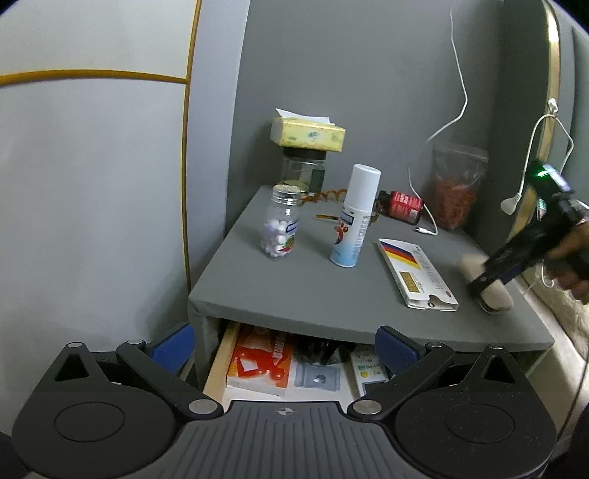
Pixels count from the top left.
Of the spot at pixel (247,268) and the spot at pixel (216,243), the one with the larger depth is the spot at pixel (216,243).
Between the spot at pixel (382,439) and the spot at pixel (246,286), the one that comes first in depth is the spot at pixel (382,439).
The vector from the spot at pixel (246,286) to the spot at pixel (292,89) has a length of 473 millimeters.
Between the spot at pixel (408,259) and the spot at pixel (339,81), the nearer to the camera turns out to be the spot at pixel (408,259).
The spot at pixel (292,89) lies at roughly 524 millimeters from the camera.
